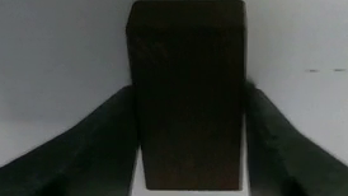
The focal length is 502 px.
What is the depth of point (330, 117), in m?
0.152
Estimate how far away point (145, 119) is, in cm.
13.8
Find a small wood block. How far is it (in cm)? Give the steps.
Location: (187, 89)
Edge pixels: (134, 94), (244, 94)
Span in pixels = 244 - 134 = 110 px
Physical span ≈ 2.9 cm
Depth = focal length * physical span / span in pixels = 502 * 2.9 / 110 = 13.2 cm
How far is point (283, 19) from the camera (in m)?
0.133
